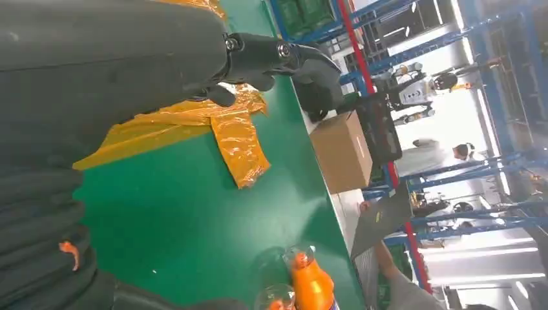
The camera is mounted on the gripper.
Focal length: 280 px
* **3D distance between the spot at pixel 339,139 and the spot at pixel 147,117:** 660 millimeters
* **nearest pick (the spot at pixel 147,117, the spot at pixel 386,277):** the spot at pixel 147,117
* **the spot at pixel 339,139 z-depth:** 883 millimeters
